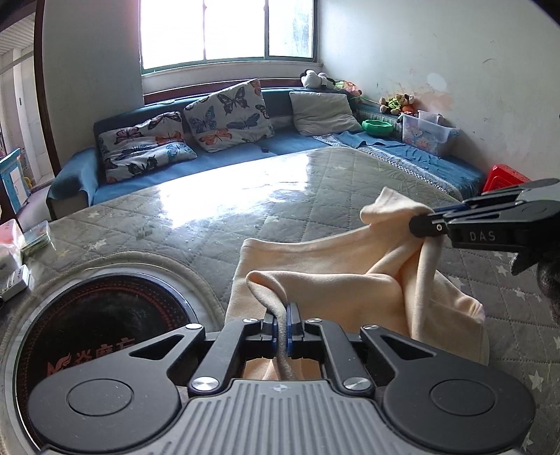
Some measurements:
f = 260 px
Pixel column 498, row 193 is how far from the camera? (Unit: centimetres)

16.4

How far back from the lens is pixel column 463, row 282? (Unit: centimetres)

24.7

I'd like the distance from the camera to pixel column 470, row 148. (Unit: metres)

1.456

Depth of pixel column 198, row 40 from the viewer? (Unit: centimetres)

182.1

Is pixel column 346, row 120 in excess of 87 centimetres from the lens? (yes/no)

yes

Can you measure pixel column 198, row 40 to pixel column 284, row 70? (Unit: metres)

0.974

